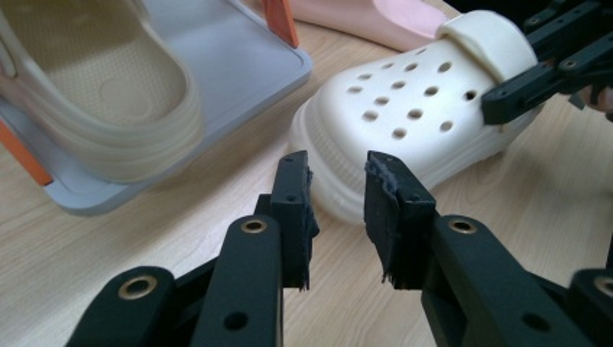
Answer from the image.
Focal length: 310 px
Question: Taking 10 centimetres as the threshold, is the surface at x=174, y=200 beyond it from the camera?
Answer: Yes

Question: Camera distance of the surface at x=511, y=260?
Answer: About 6.1 centimetres

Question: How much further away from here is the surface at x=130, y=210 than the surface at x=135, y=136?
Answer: About 3.5 centimetres

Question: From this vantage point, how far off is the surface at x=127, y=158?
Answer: About 18.0 centimetres

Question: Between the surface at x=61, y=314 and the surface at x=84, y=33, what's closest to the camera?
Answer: The surface at x=61, y=314

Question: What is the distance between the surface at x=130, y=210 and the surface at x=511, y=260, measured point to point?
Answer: About 21.5 centimetres

